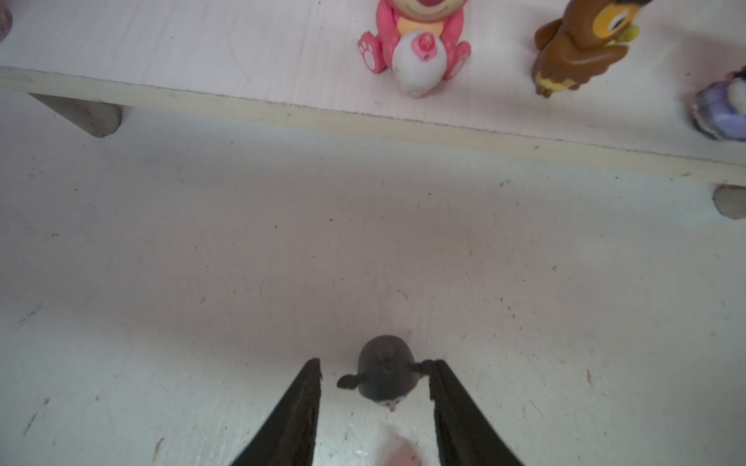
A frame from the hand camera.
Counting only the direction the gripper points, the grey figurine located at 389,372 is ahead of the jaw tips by 0.013 metres.
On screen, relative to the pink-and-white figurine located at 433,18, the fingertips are lower.
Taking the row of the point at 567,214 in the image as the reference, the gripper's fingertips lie below it.
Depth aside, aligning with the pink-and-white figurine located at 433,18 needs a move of 0.022 metres right and 0.109 metres up.
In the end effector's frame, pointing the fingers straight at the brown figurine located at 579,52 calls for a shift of 0.083 metres right and 0.100 metres up.
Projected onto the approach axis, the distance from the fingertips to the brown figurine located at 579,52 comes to 0.062 metres.
